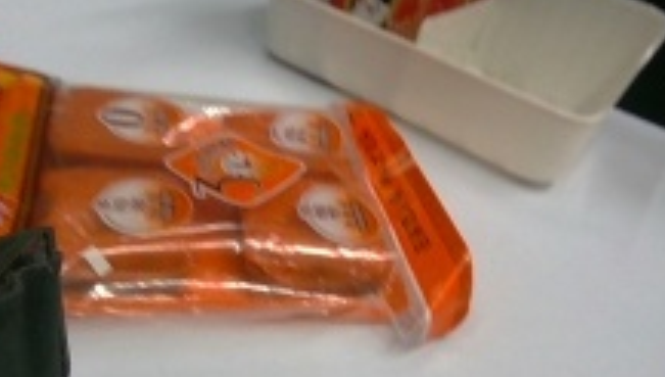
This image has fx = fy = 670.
Checking: how far is the spot at pixel (4, 145) from my camera right now, in centimetres? Tell me briefly. About 27.9 cm.
So how far away from us is the spot at pixel (556, 111) in this picture, in centimetres? Answer in a sentence. The camera is 36.5 cm from the spot at pixel (556, 111).
Distance of the spot at pixel (614, 335) from camera < 21 cm? Reply YES or NO. NO.
please estimate depth for the spot at pixel (185, 194)
Measure in centimetres. Answer in a sentence. It's roughly 26.6 cm from the lens.
What's the length of the vector from the spot at pixel (185, 194) to the spot at pixel (430, 56), in centimetres? Tell me briefly. Approximately 18.4 cm.
Could you check if the spot at pixel (442, 50) is closer to the camera than 80 cm? Reply YES or NO. YES.
The spot at pixel (430, 56) is it farther from camera than the spot at pixel (335, 277)? Reply YES or NO. YES.
